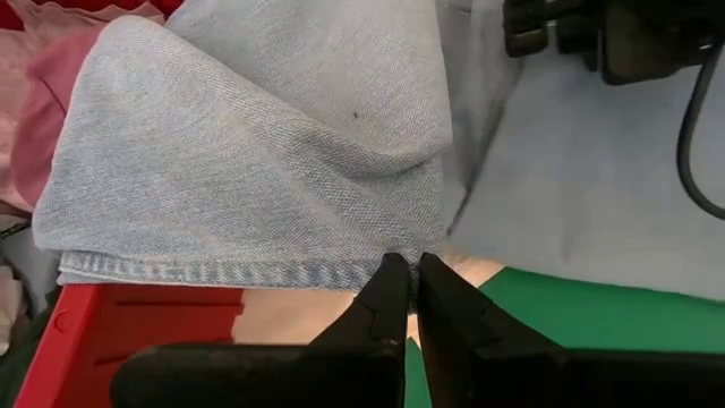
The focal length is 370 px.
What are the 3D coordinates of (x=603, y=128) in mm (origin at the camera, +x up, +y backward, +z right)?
(68, -313, 204)

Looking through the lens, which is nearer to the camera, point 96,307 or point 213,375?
point 213,375

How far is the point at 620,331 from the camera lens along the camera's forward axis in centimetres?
29.8

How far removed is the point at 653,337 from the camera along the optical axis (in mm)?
294

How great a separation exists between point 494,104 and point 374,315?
0.989 feet

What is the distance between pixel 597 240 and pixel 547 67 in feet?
0.514

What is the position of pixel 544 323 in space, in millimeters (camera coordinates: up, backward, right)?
(-98, -308, 151)

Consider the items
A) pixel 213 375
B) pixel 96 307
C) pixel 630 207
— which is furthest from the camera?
pixel 630 207

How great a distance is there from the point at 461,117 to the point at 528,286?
0.157 m

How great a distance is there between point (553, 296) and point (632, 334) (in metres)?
0.066

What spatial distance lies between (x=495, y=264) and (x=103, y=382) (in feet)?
0.892

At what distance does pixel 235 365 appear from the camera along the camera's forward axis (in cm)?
3.5

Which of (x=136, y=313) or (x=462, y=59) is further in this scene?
(x=462, y=59)

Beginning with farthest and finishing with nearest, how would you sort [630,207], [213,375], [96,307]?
[630,207] → [96,307] → [213,375]

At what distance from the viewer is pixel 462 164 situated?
31.9 centimetres

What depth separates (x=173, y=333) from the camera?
0.806ft

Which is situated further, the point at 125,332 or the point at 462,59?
the point at 462,59

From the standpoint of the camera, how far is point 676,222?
0.956 feet

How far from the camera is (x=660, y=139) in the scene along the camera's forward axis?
0.304m

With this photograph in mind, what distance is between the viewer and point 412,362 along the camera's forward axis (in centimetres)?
31.0

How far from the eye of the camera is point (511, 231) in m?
0.305

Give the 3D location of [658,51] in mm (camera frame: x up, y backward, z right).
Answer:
(104, -242, 196)

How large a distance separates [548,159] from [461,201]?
3.30 inches
